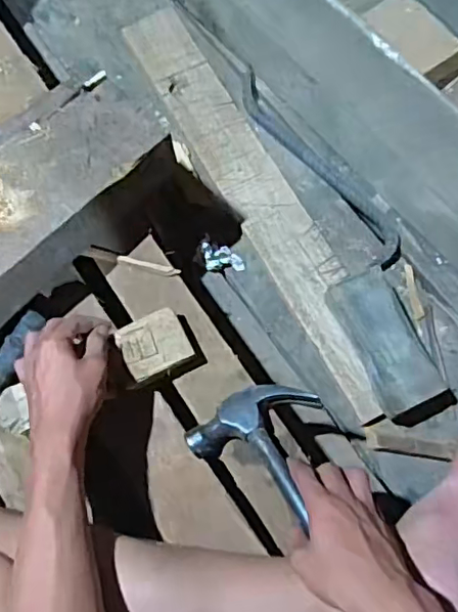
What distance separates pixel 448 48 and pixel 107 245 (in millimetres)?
543

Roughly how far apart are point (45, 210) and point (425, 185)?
0.429 meters

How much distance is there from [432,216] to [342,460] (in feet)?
1.018

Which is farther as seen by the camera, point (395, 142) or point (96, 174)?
point (395, 142)

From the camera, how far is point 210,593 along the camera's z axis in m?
0.446

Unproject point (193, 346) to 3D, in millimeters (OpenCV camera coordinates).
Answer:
(-35, 41, 584)

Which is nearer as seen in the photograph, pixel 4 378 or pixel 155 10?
pixel 4 378

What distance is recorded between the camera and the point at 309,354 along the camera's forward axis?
70.1 centimetres

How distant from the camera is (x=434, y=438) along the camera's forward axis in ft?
2.172

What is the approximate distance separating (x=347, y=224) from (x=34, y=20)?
56.9 centimetres

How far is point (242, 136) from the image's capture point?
2.595 ft

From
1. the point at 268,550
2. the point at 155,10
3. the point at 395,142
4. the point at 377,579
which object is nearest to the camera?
the point at 377,579

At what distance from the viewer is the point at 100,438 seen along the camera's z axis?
564mm

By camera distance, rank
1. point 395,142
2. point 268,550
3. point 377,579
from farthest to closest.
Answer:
point 395,142 > point 268,550 > point 377,579

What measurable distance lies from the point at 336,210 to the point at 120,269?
1.015 ft

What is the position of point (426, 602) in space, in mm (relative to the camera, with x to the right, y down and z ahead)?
(136, 204, 391)

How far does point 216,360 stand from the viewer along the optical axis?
1.936 ft

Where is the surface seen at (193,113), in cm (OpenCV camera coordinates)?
(-4.7, -26.1, 79.4)

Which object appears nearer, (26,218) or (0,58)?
(26,218)

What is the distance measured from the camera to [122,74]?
2.768ft

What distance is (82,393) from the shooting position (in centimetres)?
49.1

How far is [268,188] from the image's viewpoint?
0.764 m

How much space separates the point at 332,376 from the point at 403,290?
5.95 inches
